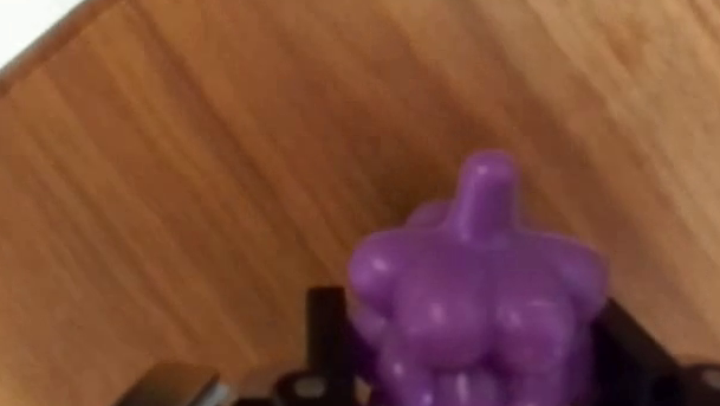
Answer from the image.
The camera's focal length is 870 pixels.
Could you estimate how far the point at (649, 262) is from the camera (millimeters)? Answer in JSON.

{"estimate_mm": 187}

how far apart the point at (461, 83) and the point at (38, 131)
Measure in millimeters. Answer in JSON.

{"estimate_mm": 91}

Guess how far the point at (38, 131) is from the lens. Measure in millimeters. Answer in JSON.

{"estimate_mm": 187}

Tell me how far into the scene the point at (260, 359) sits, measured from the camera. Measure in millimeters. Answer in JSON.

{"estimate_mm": 195}

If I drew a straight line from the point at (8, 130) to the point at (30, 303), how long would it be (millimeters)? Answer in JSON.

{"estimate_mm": 39}

